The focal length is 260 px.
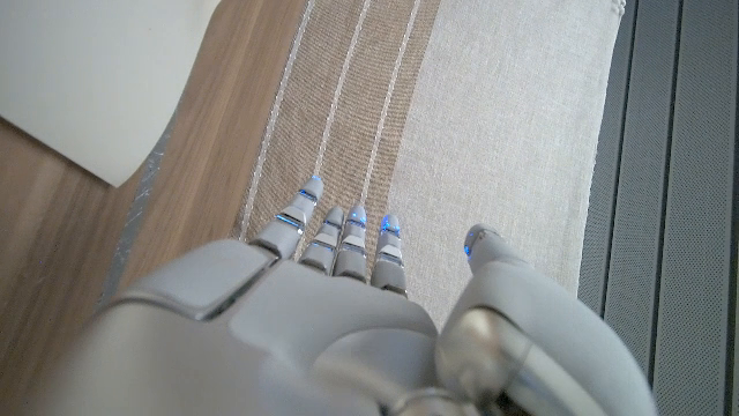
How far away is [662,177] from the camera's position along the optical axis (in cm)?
55.5

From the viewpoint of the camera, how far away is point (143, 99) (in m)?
0.242

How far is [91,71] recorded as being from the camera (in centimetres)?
19.2

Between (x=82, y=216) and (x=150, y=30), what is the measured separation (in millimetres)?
163

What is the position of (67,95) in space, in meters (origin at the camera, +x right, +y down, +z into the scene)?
(-0.214, -0.078, 0.180)

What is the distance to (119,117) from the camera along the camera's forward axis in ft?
0.736

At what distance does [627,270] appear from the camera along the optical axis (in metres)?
0.536

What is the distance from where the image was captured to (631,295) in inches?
21.02

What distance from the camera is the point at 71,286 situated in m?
0.231

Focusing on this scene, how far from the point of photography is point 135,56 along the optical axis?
225 millimetres

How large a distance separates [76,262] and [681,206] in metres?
0.985

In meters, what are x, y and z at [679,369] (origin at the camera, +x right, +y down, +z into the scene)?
(0.629, 0.289, 0.533)

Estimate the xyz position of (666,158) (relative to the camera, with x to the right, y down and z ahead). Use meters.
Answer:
(0.633, -0.116, 0.559)

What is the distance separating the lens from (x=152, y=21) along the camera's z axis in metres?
0.233
